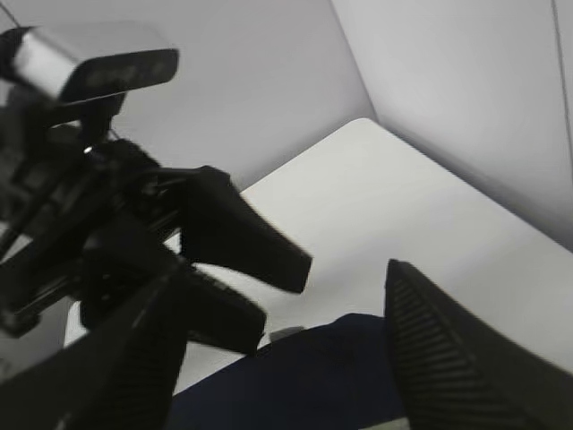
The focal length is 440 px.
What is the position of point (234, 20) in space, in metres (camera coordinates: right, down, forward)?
(-0.082, -0.269, 0.666)

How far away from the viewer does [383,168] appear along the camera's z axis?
0.647 meters

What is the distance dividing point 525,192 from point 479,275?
5.14 inches

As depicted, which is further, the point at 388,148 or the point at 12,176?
the point at 388,148

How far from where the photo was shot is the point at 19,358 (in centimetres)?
80.7

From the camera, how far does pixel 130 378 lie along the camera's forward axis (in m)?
0.079

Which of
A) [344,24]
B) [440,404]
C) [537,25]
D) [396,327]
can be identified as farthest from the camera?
[344,24]

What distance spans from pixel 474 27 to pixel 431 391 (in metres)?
0.417

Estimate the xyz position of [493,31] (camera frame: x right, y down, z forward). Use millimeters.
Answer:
(186, -151, 401)

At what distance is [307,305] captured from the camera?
522 millimetres

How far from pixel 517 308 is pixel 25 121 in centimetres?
41.1

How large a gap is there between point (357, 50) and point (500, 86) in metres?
0.323

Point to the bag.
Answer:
[322, 376]

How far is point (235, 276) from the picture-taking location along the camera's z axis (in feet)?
2.053

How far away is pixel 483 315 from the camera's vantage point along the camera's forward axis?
0.418 meters

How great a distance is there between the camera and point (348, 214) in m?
0.610

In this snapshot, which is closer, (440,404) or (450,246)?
(440,404)

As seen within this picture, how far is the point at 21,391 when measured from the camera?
6.5 cm
